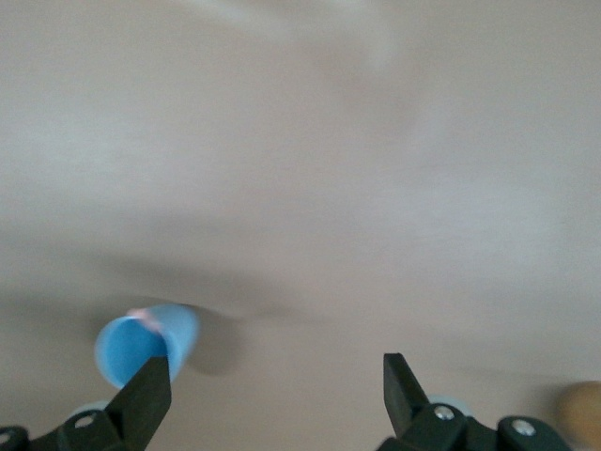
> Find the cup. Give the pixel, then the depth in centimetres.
145,344, 42.9 cm
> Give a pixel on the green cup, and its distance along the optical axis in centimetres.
Can't see any green cup
